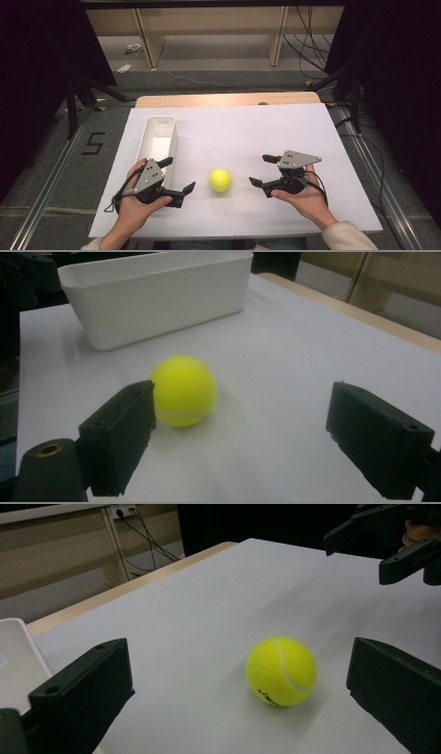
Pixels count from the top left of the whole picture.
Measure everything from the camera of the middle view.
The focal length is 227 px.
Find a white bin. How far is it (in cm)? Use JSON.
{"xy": [156, 299], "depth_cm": 31.0}
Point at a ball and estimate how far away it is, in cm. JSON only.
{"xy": [183, 390], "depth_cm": 18.7}
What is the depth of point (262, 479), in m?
0.190
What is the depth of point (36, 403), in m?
0.249
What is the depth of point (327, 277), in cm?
235.9
